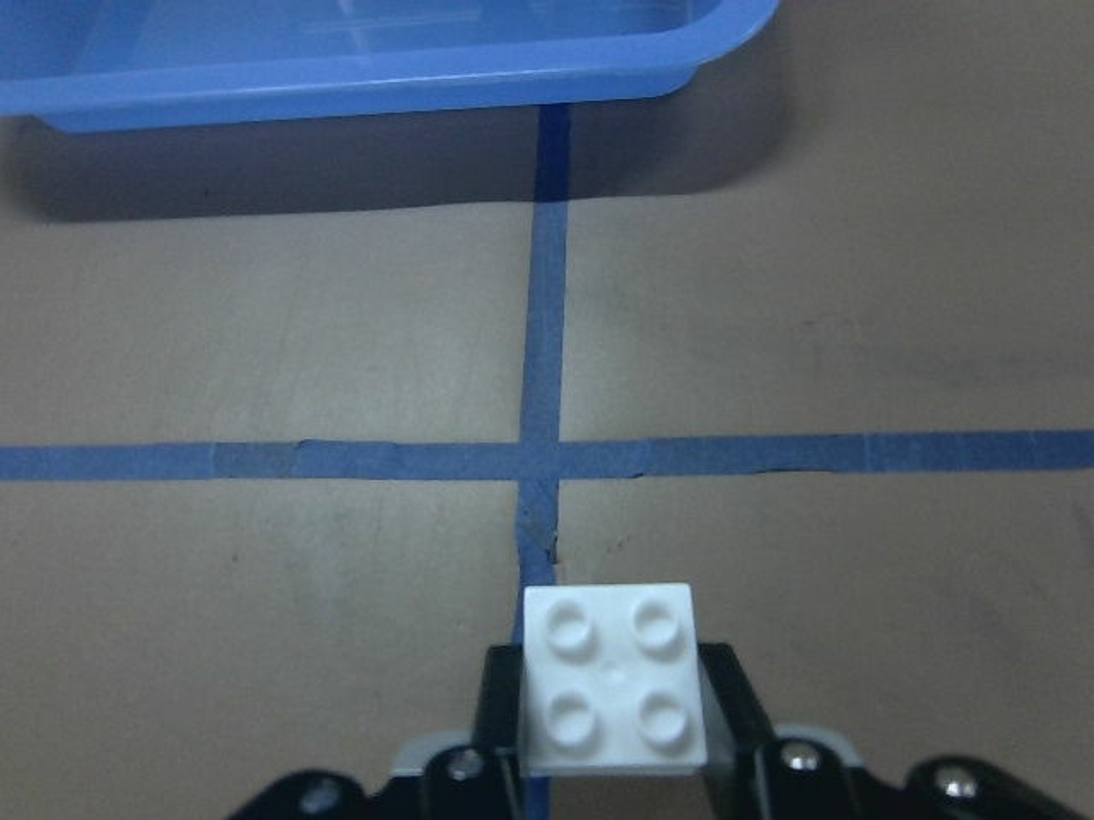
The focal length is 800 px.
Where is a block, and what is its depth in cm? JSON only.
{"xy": [612, 708], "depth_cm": 14.2}
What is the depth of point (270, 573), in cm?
18.9
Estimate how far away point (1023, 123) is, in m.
0.226
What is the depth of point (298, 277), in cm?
23.0
